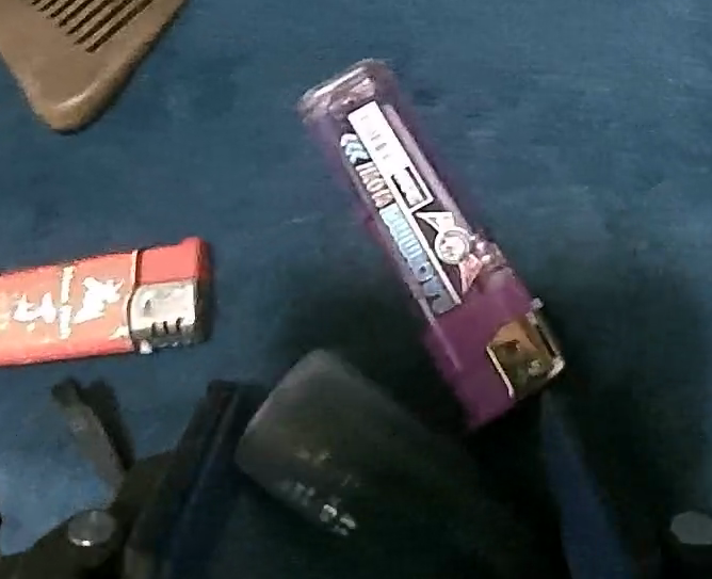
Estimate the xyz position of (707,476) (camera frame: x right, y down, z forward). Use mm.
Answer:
(69, 38, 112)

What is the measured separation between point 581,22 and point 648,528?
4.60 inches

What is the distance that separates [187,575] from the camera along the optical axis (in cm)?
8.2

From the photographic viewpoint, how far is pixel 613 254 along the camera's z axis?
127 mm

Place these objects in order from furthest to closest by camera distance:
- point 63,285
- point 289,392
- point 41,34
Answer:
1. point 41,34
2. point 63,285
3. point 289,392

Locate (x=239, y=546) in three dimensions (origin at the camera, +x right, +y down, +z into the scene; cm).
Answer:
(-2.3, 5.1, 12.1)

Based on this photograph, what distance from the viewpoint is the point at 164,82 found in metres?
0.157

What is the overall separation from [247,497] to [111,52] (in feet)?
0.386

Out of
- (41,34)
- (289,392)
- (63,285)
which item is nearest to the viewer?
(289,392)

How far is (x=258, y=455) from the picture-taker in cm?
11.0

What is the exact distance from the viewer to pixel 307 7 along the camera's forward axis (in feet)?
0.510

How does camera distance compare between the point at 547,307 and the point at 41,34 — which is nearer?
the point at 547,307

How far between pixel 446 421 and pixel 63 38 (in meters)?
0.143

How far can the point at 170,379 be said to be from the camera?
0.136m

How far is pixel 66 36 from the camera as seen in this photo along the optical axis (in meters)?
0.162

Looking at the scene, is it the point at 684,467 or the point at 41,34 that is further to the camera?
the point at 41,34

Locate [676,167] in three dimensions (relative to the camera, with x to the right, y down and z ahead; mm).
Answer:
(70, -26, 129)

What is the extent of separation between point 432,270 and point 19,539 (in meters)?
0.113

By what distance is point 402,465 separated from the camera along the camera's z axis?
11.0cm

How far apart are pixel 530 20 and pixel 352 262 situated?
0.073 meters

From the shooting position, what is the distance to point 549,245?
5.11 inches

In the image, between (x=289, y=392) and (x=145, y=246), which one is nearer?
(x=289, y=392)
